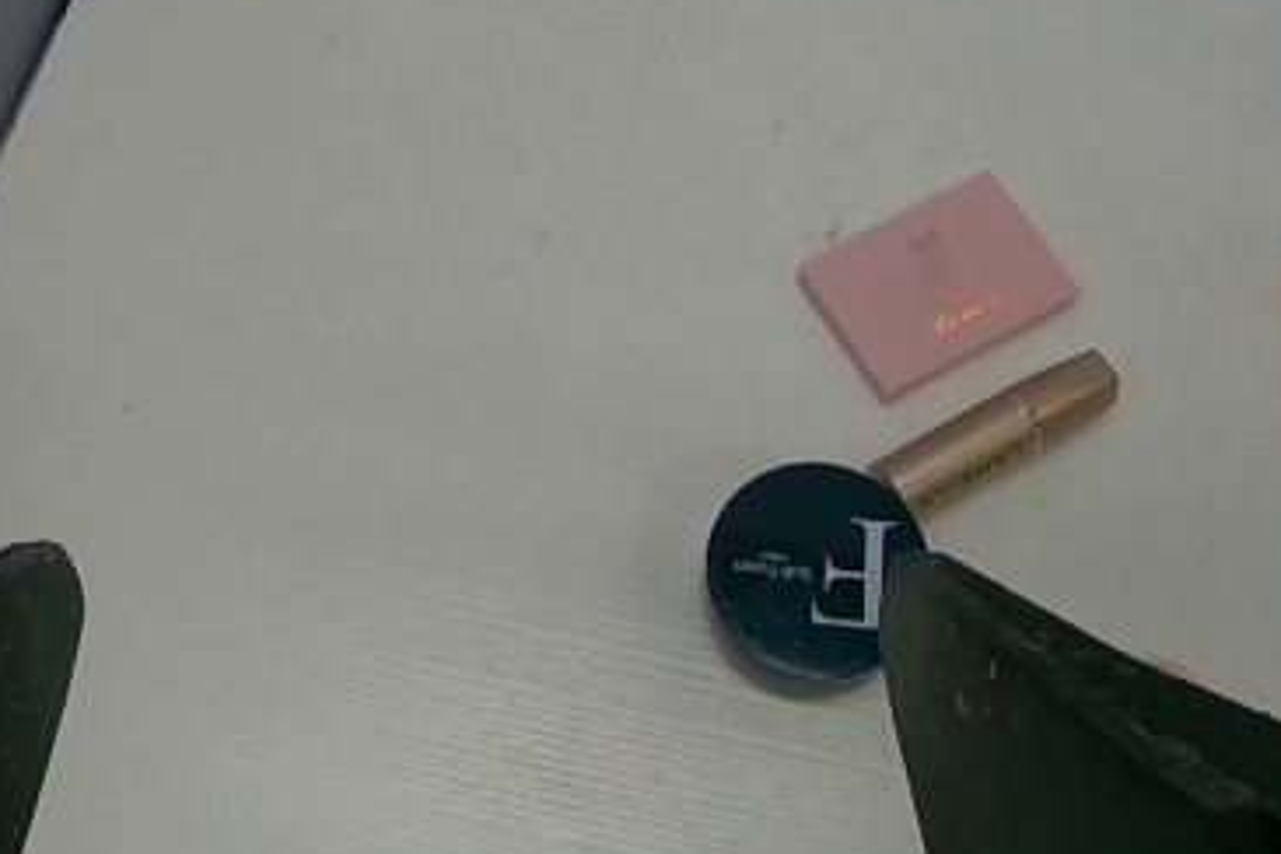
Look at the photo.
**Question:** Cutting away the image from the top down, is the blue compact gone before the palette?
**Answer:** No

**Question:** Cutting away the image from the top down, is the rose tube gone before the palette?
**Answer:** No

